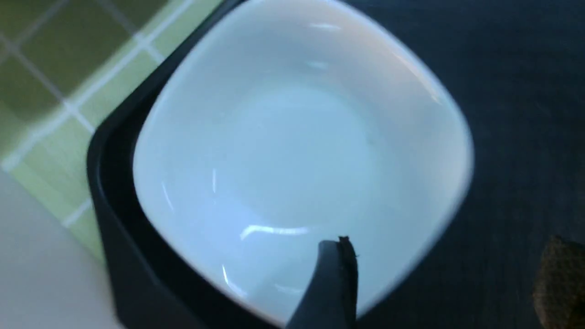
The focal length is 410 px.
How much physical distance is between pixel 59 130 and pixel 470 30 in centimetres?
19.5

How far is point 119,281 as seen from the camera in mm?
199

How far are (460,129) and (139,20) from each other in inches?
5.82

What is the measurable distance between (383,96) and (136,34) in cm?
11.3

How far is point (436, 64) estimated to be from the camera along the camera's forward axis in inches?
7.60

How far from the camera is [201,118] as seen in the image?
176 mm

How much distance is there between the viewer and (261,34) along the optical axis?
0.169m

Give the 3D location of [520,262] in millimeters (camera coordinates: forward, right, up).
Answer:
(204, 111, -45)

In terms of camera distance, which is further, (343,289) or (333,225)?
(333,225)

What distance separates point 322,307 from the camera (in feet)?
0.283

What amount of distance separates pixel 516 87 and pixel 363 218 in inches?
3.77

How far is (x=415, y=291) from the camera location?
20.2 centimetres

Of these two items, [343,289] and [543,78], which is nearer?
[343,289]

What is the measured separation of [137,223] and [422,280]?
13.9 cm

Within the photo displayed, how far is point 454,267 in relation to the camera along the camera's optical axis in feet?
0.663

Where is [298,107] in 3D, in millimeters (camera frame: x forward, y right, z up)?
(184, 2, 28)

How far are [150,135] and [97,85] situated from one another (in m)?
0.044

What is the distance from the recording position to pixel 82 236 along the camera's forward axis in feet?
0.649

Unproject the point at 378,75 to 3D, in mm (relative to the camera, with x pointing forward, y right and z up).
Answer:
(175, 35, 40)

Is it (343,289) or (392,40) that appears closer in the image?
(343,289)

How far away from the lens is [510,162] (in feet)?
0.654
